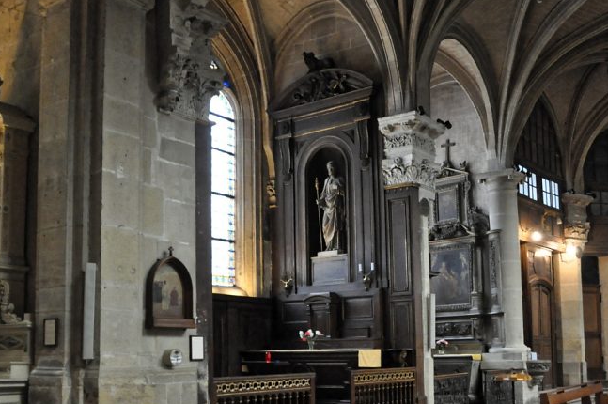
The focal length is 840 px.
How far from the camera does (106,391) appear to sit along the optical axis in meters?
8.94

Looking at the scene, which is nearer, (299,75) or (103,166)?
(103,166)

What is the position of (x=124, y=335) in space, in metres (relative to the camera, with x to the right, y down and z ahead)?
(-1.99, 1.48, 9.28)

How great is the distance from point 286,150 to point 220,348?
441 centimetres

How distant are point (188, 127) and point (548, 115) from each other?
16.0 metres

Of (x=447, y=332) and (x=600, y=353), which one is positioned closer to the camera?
(x=447, y=332)

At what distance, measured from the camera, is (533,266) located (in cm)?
2234

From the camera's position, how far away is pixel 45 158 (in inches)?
383

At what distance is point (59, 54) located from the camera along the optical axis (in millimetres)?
9738

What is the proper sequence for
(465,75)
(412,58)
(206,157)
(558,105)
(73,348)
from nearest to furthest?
(73,348) → (206,157) → (412,58) → (465,75) → (558,105)

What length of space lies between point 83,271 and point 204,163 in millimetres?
2413

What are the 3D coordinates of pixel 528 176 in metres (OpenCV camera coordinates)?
(6.02, -0.69, 22.55)

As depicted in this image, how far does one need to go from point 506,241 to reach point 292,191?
18.1 feet

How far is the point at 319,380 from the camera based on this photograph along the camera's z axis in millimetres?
14463

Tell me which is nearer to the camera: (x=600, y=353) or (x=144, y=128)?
(x=144, y=128)

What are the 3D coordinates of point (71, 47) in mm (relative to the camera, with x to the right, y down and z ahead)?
(-2675, -1781, 9646)

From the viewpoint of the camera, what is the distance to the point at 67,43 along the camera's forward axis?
9.67 meters

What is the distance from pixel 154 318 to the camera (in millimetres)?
9559

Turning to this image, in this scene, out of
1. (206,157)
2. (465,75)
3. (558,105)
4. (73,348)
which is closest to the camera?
(73,348)

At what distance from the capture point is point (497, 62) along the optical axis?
19.3 metres

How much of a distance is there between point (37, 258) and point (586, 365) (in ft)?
63.9

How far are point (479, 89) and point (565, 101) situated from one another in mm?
5712

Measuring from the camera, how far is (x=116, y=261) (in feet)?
30.6
